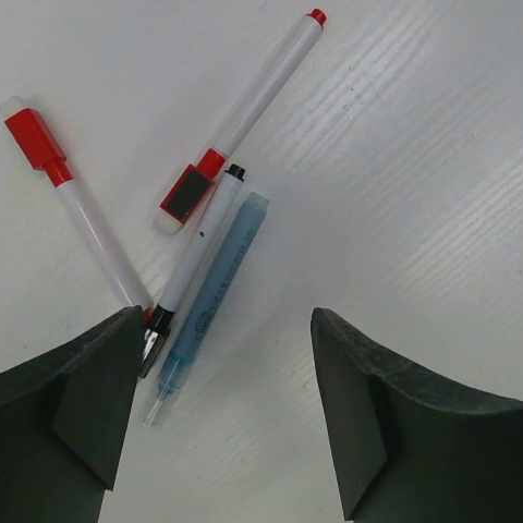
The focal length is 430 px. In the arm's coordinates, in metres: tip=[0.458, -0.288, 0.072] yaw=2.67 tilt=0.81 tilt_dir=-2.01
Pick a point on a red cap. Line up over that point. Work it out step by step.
Red cap: at (321, 21)
Going straight down, the gripper lands at: (235, 293)
Error right in the image ≈ 0.038 m
Error up in the image ≈ 0.117 m
Image right, in the arm's axes = (cos(yaw), sin(yaw)) = (cos(2.67), sin(2.67)) = (-0.891, 0.454)
Image up, in the arm's axes = (-sin(yaw), cos(yaw)) = (-0.454, -0.891)
Move = error right · image right + error up · image up = 0.038 · (-0.891, 0.454) + 0.117 · (-0.454, -0.891) = (-0.087, -0.087) m
Target = tip + move = (0.458, -0.288) + (-0.087, -0.087) = (0.371, -0.375) m
Length of the move = √((-0.087)² + (-0.087)²) = 0.123 m
Lined up before the move (within 0.02 m)? 0.123 ≥ 0.02, so no
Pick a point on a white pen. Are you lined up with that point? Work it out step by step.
White pen: at (224, 195)
Going straight down, the gripper lands at: (235, 293)
Error right in the image ≈ -0.003 m
Error up in the image ≈ 0.044 m
Image right, in the arm's axes = (cos(yaw), sin(yaw)) = (cos(2.67), sin(2.67)) = (-0.891, 0.454)
Image up, in the arm's axes = (-sin(yaw), cos(yaw)) = (-0.454, -0.891)
Move = error right · image right + error up · image up = -0.003 · (-0.891, 0.454) + 0.044 · (-0.454, -0.891) = (-0.017, -0.041) m
Target = tip + move = (0.458, -0.288) + (-0.017, -0.041) = (0.441, -0.329) m
Length of the move = √((-0.017)² + (-0.041)²) = 0.044 m
Lined up (within 0.02 m)? 0.044 ≥ 0.02, so no
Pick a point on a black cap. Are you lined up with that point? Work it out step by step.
Black cap: at (236, 171)
Going straight down, the gripper lands at: (235, 293)
Error right in the image ≈ 0.002 m
Error up in the image ≈ 0.055 m
Image right, in the arm's axes = (cos(yaw), sin(yaw)) = (cos(2.67), sin(2.67)) = (-0.891, 0.454)
Image up, in the arm's axes = (-sin(yaw), cos(yaw)) = (-0.454, -0.891)
Move = error right · image right + error up · image up = 0.002 · (-0.891, 0.454) + 0.055 · (-0.454, -0.891) = (-0.027, -0.048) m
Target = tip + move = (0.458, -0.288) + (-0.027, -0.048) = (0.431, -0.336) m
Length of the move = √((-0.027)² + (-0.048)²) = 0.055 m
Lined up (within 0.02 m)? 0.055 ≥ 0.02, so no
